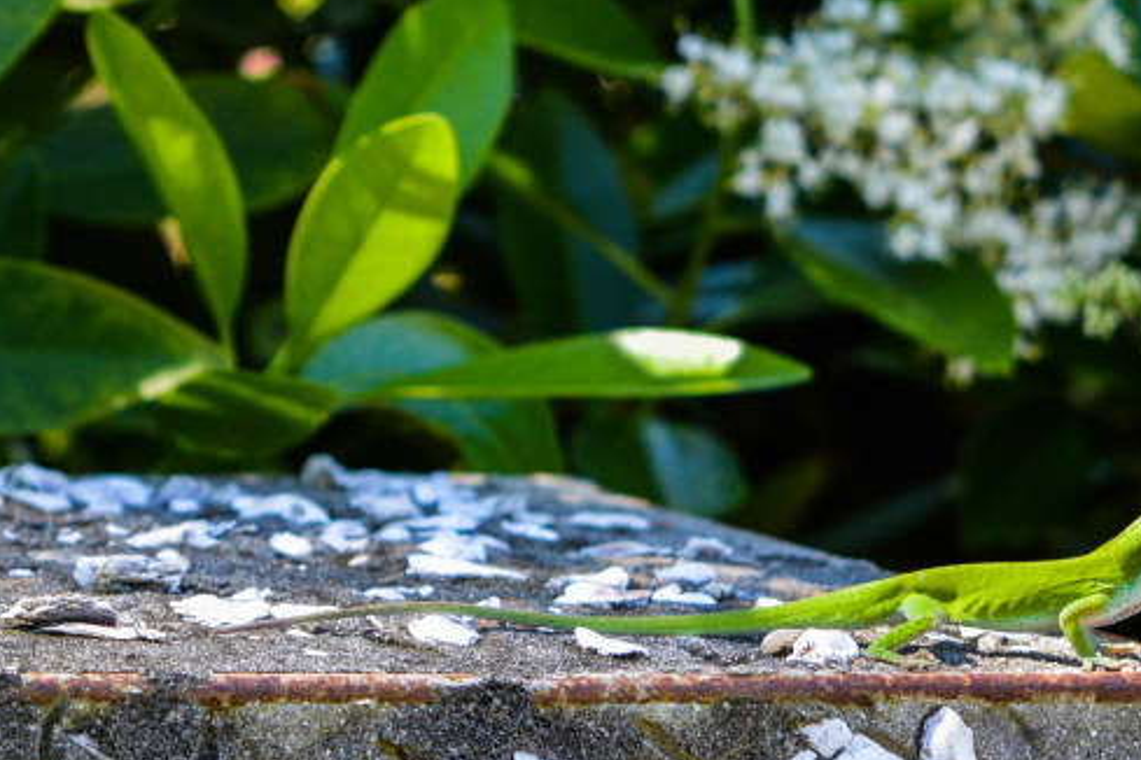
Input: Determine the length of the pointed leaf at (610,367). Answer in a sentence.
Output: Measured along its longest side, the pointed leaf at (610,367) is about 8.7 cm.
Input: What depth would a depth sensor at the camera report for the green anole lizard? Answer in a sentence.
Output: The green anole lizard lies at roughly 43.9 cm from the camera.
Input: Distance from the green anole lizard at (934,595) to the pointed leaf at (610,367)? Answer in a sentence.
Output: The straight-line distance between the pointed leaf at (610,367) and the green anole lizard at (934,595) is 11.7 cm.
